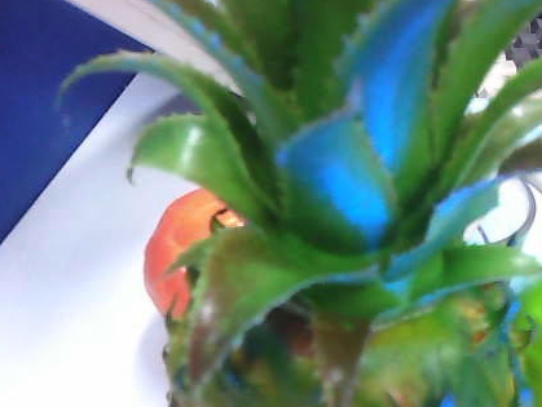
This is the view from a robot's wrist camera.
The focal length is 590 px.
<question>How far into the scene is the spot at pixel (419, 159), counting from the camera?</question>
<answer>Maybe 100 mm.</answer>
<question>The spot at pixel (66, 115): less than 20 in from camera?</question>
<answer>yes</answer>
